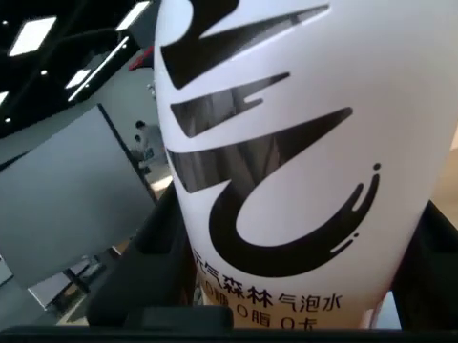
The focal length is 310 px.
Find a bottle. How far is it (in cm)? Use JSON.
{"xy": [305, 163], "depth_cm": 6.0}
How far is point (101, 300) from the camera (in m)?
0.067
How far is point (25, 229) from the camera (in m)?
0.783
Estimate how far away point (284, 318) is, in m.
0.079
